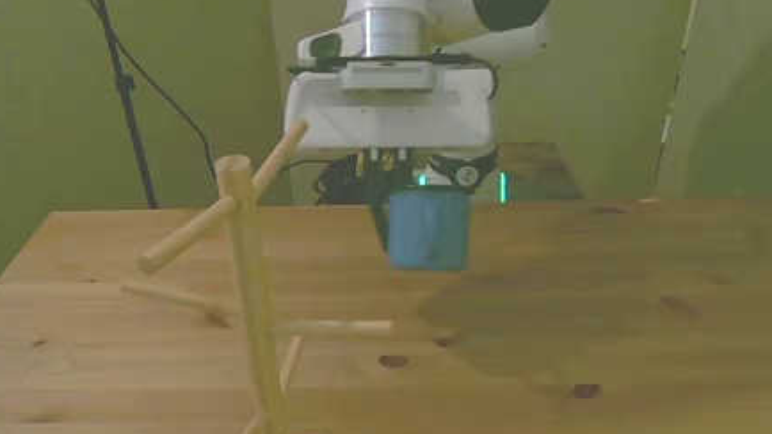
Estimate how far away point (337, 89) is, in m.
0.677
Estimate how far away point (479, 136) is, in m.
0.669
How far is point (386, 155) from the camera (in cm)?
67.6
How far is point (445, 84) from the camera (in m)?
0.676
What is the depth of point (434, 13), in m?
0.724
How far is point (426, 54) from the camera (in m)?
0.674
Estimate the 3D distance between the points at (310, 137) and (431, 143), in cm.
12.2
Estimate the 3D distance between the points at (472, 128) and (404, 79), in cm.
8.1
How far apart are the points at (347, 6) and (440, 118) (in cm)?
14.2
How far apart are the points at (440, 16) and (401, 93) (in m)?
0.111
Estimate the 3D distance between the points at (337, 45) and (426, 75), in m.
0.090
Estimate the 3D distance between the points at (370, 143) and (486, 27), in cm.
17.6
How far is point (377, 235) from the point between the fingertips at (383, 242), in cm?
1.4
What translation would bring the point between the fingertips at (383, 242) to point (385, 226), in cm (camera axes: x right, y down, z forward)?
0.1, -1.5, -1.0
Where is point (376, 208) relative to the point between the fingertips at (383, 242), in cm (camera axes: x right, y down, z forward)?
-0.7, -3.2, -0.9
